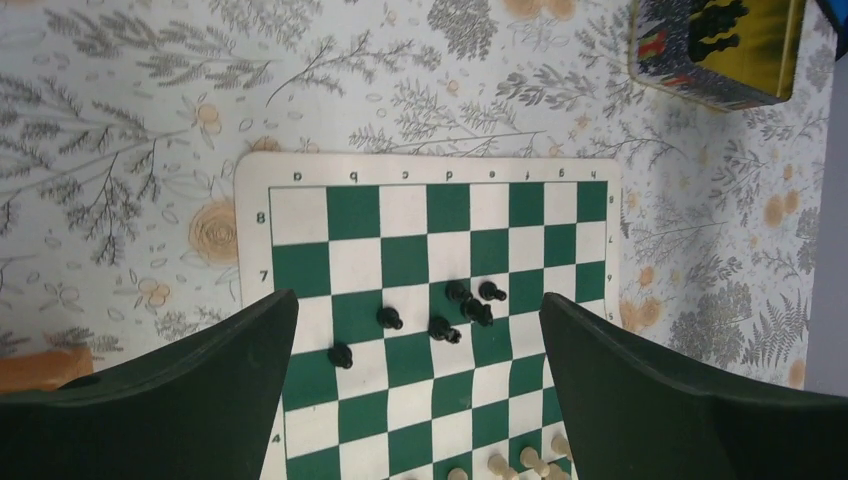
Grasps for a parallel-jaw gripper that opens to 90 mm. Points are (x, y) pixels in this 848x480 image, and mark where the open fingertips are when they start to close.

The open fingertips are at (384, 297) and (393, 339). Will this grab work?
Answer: Yes

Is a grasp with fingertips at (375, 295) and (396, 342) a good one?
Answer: Yes

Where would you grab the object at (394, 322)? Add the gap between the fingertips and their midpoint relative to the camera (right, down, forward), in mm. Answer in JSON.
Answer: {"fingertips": [[383, 296], [395, 339]], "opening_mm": 33, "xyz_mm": [-26, 53, 310]}

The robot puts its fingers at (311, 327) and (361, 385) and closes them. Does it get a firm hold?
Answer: Yes

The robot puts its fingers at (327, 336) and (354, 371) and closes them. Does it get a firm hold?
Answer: Yes

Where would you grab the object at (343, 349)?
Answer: [[326, 339], [353, 370]]

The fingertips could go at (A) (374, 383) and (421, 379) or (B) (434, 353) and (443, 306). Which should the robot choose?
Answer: B

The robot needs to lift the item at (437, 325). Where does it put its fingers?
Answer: [[435, 313], [446, 345]]

